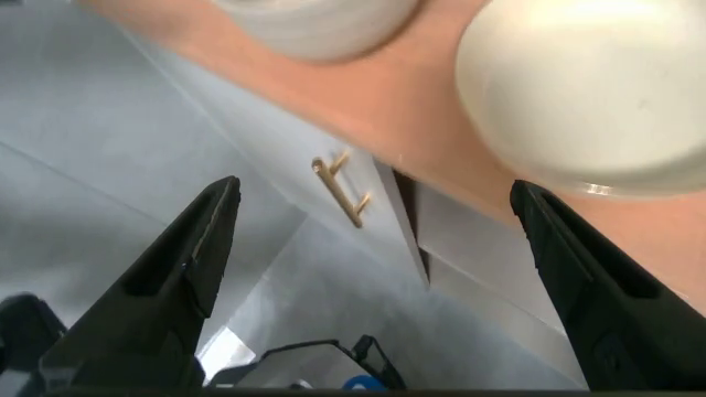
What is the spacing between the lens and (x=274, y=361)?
30.15 inches

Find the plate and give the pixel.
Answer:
(585, 88)

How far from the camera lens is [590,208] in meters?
0.18
